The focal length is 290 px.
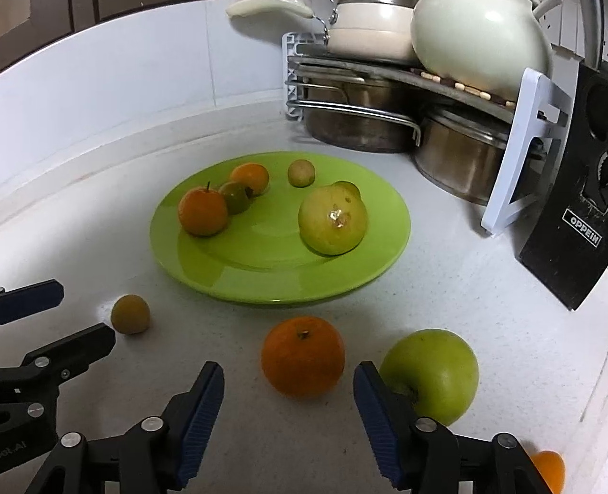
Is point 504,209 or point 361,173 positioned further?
point 361,173

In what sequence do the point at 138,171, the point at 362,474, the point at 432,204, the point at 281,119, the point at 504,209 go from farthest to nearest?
the point at 281,119 > the point at 138,171 > the point at 432,204 > the point at 504,209 > the point at 362,474

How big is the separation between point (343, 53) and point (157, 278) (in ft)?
1.172

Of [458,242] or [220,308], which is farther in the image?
[458,242]

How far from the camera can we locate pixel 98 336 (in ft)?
0.372

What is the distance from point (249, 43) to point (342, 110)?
0.776ft

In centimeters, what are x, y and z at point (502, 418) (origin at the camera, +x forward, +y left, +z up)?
(12.1, -11.9, -9.4)

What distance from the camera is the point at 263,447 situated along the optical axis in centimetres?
11.6

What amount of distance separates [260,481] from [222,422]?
3.7 cm

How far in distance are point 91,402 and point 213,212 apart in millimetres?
160

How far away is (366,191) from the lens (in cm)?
27.6

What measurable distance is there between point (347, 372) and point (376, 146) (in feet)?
1.060

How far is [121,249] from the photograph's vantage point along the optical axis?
0.757 ft

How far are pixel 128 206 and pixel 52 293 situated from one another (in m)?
0.173

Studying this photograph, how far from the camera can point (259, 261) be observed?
211 mm

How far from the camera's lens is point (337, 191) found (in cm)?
19.5

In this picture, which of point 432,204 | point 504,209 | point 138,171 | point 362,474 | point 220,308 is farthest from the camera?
point 138,171

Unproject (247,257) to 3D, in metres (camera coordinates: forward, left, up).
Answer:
(0.215, 0.042, -0.007)

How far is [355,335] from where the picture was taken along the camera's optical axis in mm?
169

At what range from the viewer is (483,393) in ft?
0.443

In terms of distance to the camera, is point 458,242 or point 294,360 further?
point 458,242

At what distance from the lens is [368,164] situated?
0.361 meters

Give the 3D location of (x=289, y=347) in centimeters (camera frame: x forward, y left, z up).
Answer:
(12.5, 0.6, -4.5)
